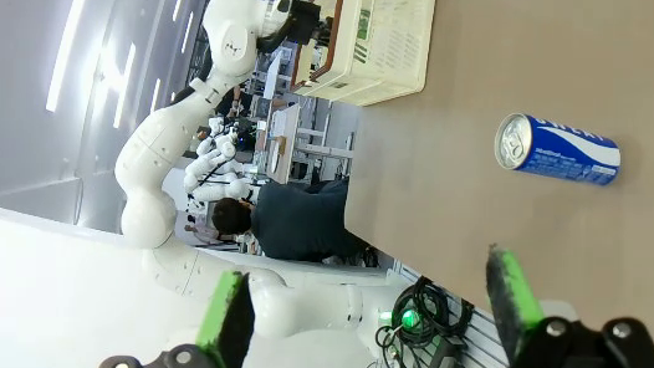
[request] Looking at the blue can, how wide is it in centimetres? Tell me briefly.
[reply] Side to side, the width of the blue can is about 5.0 cm.
